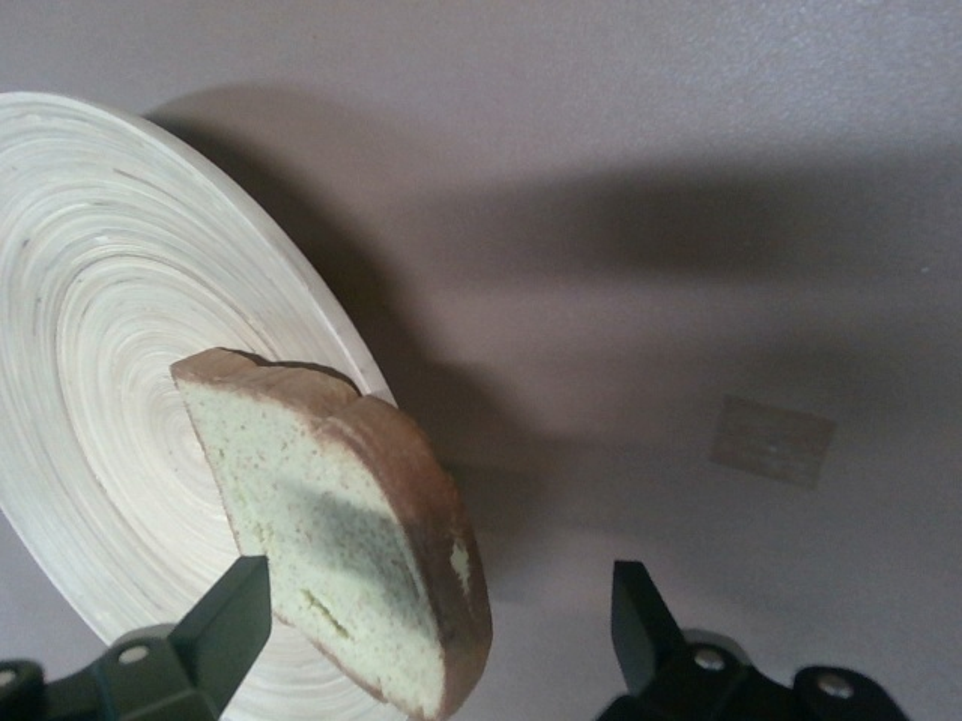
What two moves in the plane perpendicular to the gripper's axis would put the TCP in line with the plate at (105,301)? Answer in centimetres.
16 cm left, 8 cm up
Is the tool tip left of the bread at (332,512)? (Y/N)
N
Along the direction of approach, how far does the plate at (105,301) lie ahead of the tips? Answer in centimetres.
10 cm
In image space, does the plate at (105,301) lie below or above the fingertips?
above
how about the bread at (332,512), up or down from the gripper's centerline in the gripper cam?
up
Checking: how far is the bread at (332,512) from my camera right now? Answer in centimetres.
17 cm
